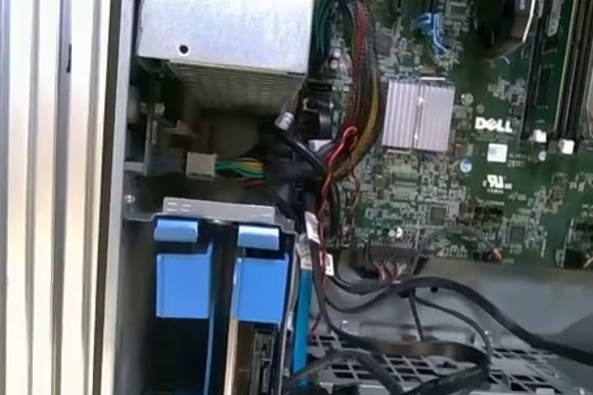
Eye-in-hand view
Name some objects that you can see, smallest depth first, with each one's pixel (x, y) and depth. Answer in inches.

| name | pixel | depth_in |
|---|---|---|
| multicolored wire bundle | [248, 168] | 10.8 |
| blue flat cable | [302, 318] | 11.0 |
| silver heatsink | [418, 114] | 13.0 |

